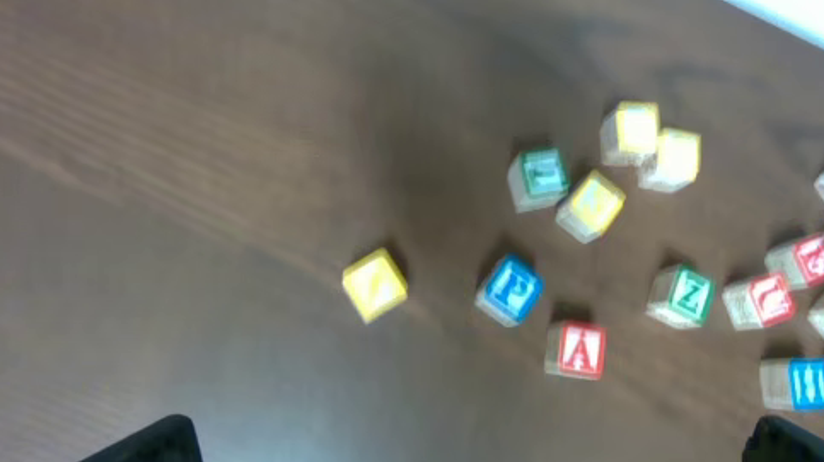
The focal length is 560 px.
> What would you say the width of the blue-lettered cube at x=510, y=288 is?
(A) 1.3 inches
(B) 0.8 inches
A
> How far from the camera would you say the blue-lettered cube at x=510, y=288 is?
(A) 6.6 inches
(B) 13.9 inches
B
